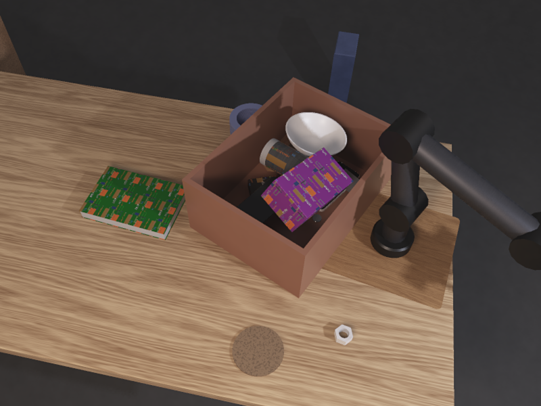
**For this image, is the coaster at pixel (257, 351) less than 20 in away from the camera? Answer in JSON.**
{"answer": false}

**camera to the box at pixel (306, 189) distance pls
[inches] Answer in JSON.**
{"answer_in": 39}

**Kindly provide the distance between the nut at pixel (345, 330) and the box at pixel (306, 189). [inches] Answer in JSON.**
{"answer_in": 12}

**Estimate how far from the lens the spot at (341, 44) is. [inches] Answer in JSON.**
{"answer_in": 92}

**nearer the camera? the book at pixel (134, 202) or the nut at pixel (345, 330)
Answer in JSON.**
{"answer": "nut"}

